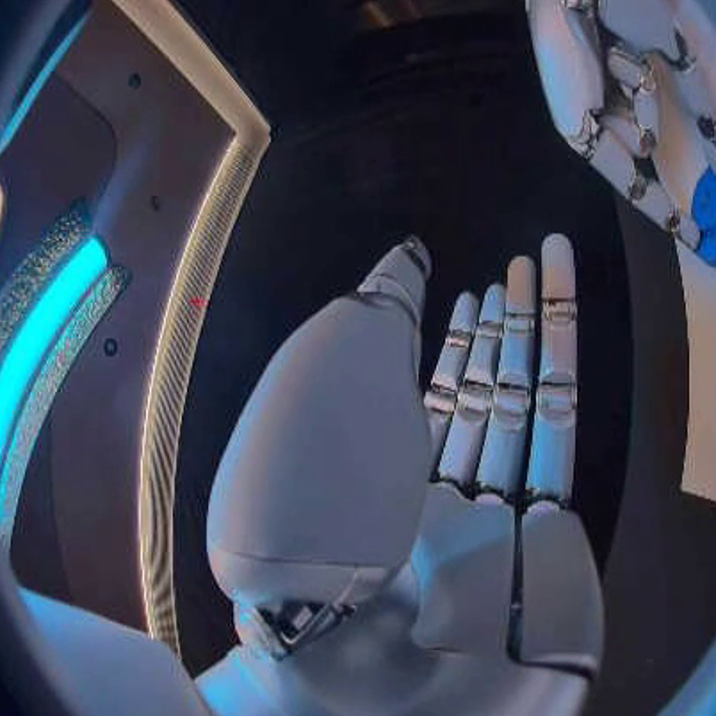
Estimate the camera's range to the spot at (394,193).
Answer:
79.7 cm
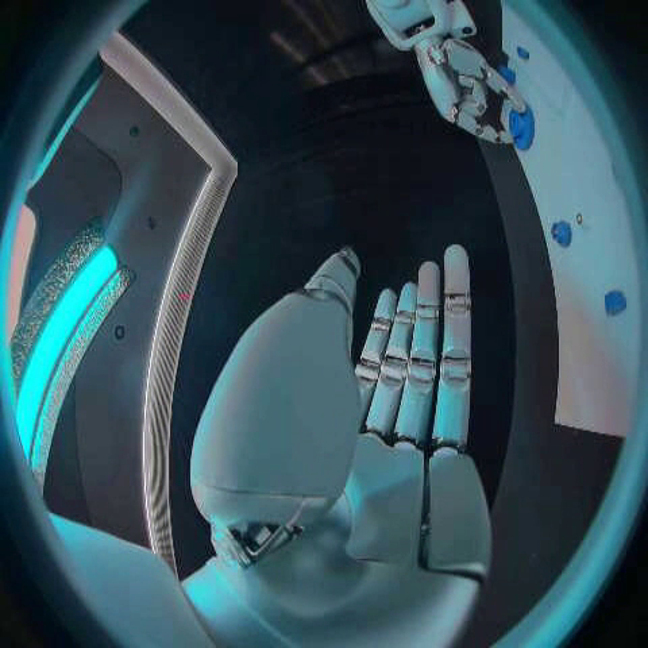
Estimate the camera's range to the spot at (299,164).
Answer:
106.7 cm
